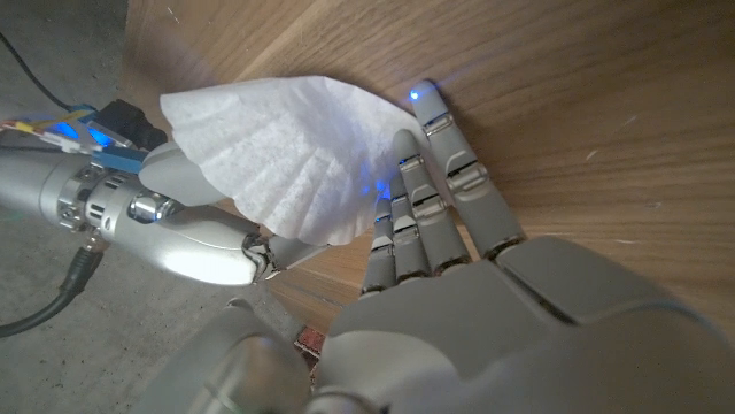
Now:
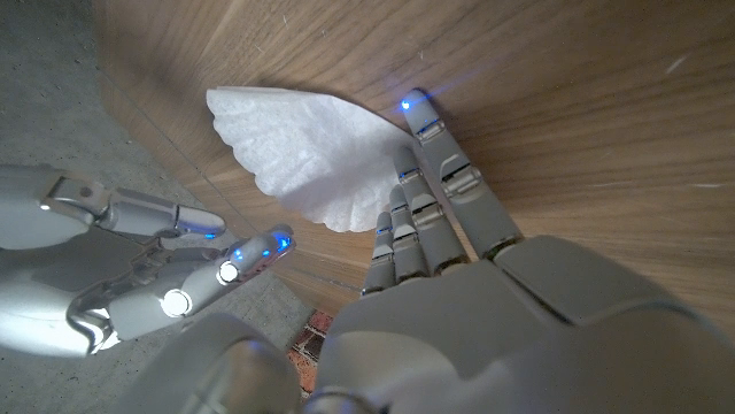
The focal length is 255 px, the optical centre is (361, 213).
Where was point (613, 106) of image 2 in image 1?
[582, 151]
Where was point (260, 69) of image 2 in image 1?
hidden
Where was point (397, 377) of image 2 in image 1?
on the gripper
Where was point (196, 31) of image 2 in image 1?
[240, 59]
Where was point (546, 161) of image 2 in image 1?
[531, 189]
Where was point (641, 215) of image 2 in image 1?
[609, 238]
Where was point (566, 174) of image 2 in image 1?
[548, 201]
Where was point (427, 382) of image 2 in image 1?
on the gripper
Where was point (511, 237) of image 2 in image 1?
on the gripper
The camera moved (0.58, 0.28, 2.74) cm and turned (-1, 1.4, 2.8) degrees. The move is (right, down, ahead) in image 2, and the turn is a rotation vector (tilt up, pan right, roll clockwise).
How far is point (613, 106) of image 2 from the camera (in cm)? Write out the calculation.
In image 1: (582, 151)
Lens distortion: small, but non-square pixels can throw off triangulation
Depth ≈ 9.8 cm
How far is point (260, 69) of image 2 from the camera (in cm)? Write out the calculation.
In image 1: hidden, so can't triangulate
Depth ≈ 18.2 cm
